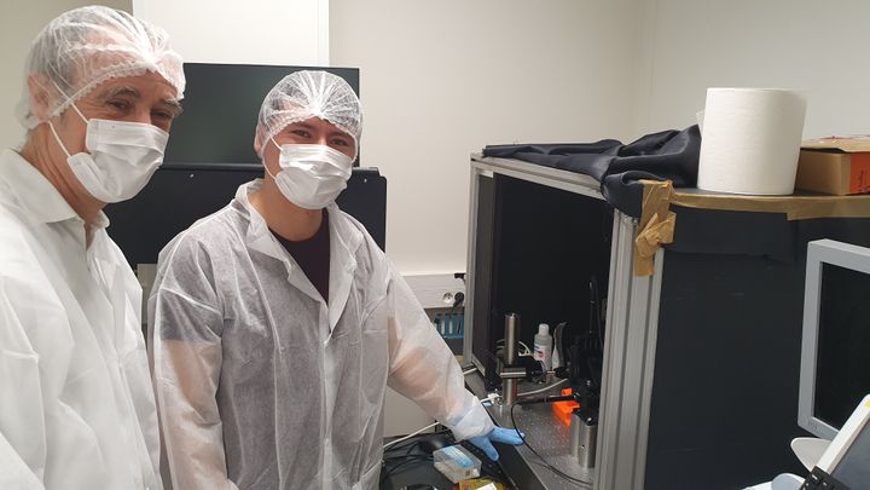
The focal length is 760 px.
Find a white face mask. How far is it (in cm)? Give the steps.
Position in the image: (116, 157)
Endpoints: (70, 166), (164, 148)
Apparent span = √((164 − 70)² + (166 − 148)²) = 96 px
Real span ≈ 14.9 cm
Depth = focal length × real span ÷ apparent span = 760 × 14.9 ÷ 96 = 118.0 cm
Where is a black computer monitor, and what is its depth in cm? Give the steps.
Position in the image: (212, 195)
Endpoints: (105, 212), (386, 190)
Apparent span = √((386 − 105)² + (212 − 190)²) = 282 px
Real span ≈ 61.9 cm
Depth = focal length × real span ÷ apparent span = 760 × 61.9 ÷ 282 = 166.8 cm
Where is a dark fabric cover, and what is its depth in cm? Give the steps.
Position in the image: (619, 162)
Endpoints: (483, 155), (696, 165)
Apparent span = √((696 − 483)² + (165 − 155)²) = 213 px
Real span ≈ 39.1 cm
Depth = focal length × real span ÷ apparent span = 760 × 39.1 ÷ 213 = 139.5 cm
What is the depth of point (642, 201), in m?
1.27
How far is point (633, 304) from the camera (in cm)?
131.6
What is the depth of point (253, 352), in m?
1.47
